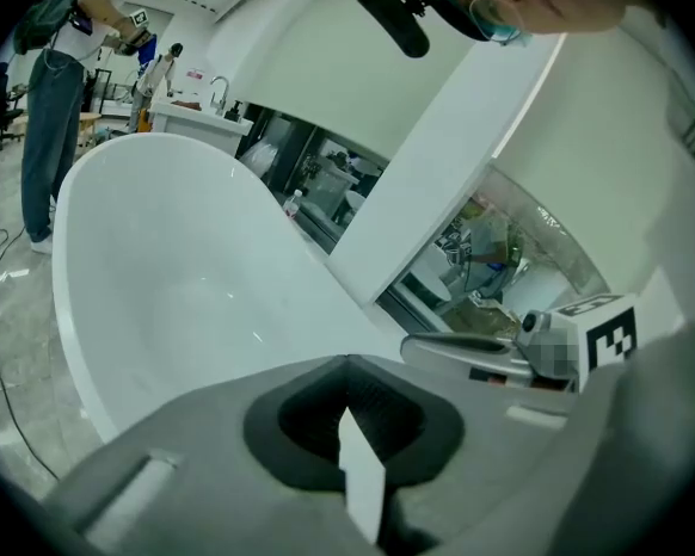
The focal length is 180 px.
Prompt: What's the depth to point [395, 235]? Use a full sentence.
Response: The range from the camera to point [395, 235] is 488 millimeters.

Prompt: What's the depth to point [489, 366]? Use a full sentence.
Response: The range from the camera to point [489, 366] is 98 millimeters.

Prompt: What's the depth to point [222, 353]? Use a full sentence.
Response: The range from the camera to point [222, 353] is 593 millimeters.

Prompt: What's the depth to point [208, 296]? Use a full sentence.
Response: The range from the camera to point [208, 296] is 705 millimeters.

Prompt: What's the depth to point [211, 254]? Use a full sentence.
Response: The range from the camera to point [211, 254] is 723 millimeters.

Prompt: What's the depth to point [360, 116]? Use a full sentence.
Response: The range from the camera to point [360, 116] is 598 millimeters.

